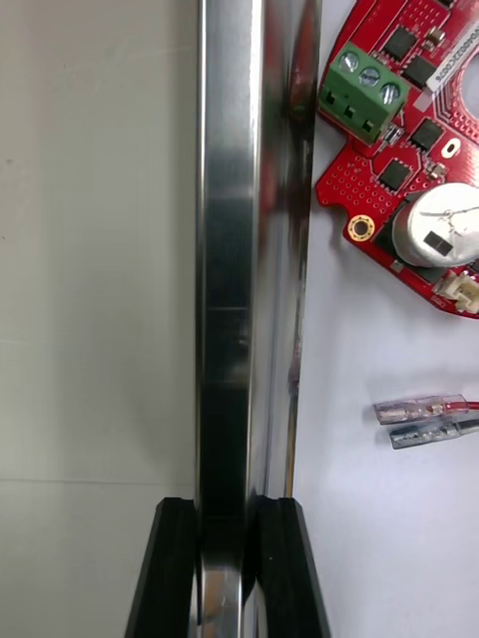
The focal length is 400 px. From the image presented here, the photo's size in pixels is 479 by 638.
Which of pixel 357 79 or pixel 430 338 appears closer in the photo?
pixel 357 79

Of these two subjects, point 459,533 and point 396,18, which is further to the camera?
point 459,533

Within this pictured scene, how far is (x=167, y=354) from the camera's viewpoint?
10.8 centimetres

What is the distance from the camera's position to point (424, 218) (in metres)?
0.074

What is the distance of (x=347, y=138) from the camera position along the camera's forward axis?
9.0 centimetres

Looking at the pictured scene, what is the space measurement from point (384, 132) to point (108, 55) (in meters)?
0.067

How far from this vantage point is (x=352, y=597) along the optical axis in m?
0.122

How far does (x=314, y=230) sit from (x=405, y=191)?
22 millimetres

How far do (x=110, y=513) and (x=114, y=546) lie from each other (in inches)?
0.49

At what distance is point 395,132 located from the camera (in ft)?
0.288

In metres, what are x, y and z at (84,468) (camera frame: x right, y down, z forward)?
(-0.044, 0.045, 0.118)

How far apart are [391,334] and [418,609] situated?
91 mm

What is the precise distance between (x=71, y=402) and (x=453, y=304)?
0.338 ft

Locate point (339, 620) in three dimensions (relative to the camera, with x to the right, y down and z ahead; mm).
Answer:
(35, 97, 124)

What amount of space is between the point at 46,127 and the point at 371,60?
2.98 inches

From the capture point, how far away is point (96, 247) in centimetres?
10.2

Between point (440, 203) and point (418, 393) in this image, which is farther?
point (418, 393)

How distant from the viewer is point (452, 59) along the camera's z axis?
8.4 cm

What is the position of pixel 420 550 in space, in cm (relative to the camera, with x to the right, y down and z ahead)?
(5.7, 7.0, 11.7)

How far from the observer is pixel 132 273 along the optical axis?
0.103 m

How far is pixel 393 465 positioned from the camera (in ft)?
0.365
